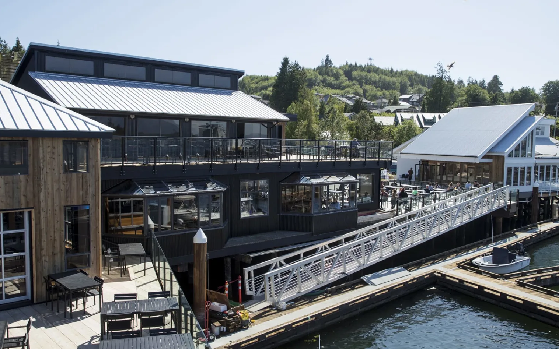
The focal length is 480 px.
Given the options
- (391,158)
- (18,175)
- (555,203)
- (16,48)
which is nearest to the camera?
(18,175)

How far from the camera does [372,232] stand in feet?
80.2

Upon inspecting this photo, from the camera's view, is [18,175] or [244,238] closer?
[18,175]

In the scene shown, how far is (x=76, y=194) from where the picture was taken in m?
13.5

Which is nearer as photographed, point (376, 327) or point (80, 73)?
point (376, 327)

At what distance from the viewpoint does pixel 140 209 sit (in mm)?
17445

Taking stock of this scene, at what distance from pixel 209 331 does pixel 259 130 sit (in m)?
13.0

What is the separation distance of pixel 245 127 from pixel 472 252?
14421mm

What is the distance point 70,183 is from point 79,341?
4733 millimetres

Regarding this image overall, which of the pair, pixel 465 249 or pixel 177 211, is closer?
pixel 177 211

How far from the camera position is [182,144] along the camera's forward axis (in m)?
18.6

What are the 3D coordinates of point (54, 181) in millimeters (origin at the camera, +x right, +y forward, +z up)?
(-6085, 13022, -194)

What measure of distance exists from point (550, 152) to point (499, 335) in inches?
1249

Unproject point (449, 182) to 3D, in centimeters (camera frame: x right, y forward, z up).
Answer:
(1463, 4187, -65)

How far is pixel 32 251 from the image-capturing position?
12.7 meters

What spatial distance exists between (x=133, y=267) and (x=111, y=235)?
2.09 m

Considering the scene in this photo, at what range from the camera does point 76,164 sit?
13626 mm

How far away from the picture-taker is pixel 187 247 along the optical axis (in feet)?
59.9

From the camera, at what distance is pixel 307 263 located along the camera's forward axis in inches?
808

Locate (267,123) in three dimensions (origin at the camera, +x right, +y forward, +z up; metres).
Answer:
(-0.65, 25.70, 2.73)

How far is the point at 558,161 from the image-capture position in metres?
42.4

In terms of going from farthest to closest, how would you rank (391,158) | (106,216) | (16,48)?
1. (16,48)
2. (391,158)
3. (106,216)

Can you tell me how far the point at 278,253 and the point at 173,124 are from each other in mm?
7505
